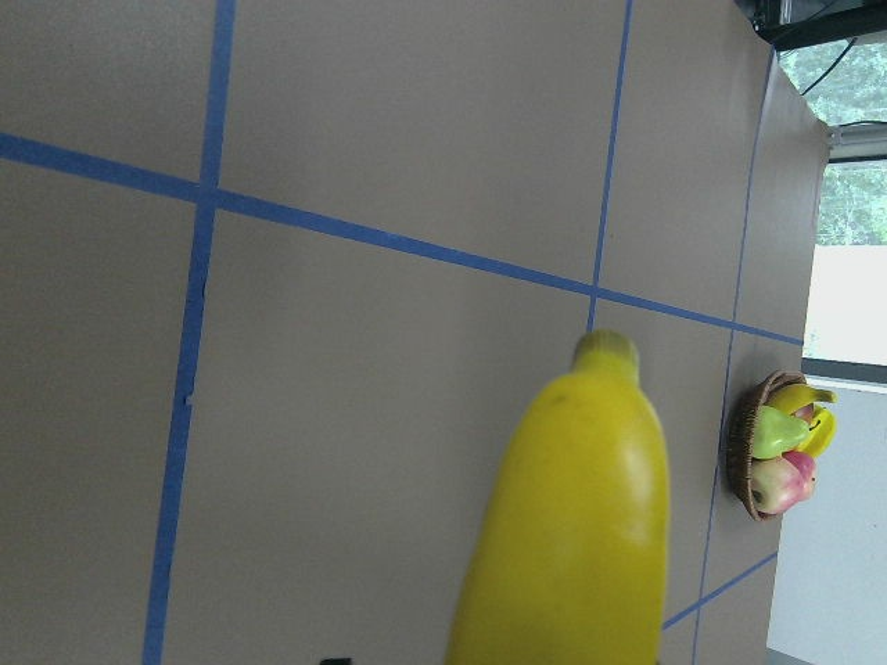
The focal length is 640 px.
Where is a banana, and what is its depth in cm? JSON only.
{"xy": [564, 581], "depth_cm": 11.3}
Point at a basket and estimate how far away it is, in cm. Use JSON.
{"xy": [743, 421], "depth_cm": 92.2}
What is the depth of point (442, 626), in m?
0.492
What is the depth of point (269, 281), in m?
0.353
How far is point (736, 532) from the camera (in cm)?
100.6
